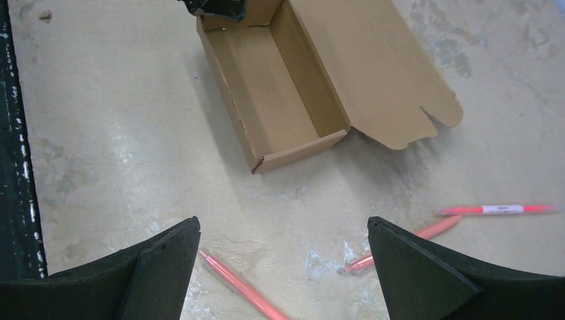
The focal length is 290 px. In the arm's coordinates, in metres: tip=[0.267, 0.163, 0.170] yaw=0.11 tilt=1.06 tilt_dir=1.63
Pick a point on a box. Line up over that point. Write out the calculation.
Box: pixel (324, 70)
Where the gripper would land: (272, 225)
Gap right in the image: about 0.053 m
Gap up in the image: about 0.160 m
Image right, in the arm's axes = (cos(yaw), sin(yaw)) = (cos(0.11), sin(0.11)) = (0.994, 0.110)
Image up, in the arm's axes = (-sin(yaw), cos(yaw)) = (-0.110, 0.994)
Move = gap right * image right + gap up * image up = 0.053 * (0.994, 0.110) + 0.160 * (-0.110, 0.994) = (0.035, 0.165) m
Goal = tip + move = (0.267, 0.163) + (0.035, 0.165) = (0.302, 0.328) m
Distance to move = sqrt(0.035^2 + 0.165^2) = 0.169 m
Lined up before moving (within 0.02 m)? 0.169 >= 0.02, so no
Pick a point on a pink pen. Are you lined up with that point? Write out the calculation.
Pink pen: pixel (507, 209)
Where the gripper would land: (272, 225)
Gap right in the image: about 0.262 m
Gap up in the image: about 0.016 m
Image right, in the arm's axes = (cos(yaw), sin(yaw)) = (cos(0.11), sin(0.11)) = (0.994, 0.110)
Image up, in the arm's axes = (-sin(yaw), cos(yaw)) = (-0.110, 0.994)
Move = gap right * image right + gap up * image up = 0.262 * (0.994, 0.110) + 0.016 * (-0.110, 0.994) = (0.259, 0.045) m
Goal = tip + move = (0.267, 0.163) + (0.259, 0.045) = (0.526, 0.208) m
Distance to move = sqrt(0.259^2 + 0.045^2) = 0.263 m
Lined up (within 0.02 m)? 0.263 >= 0.02, so no
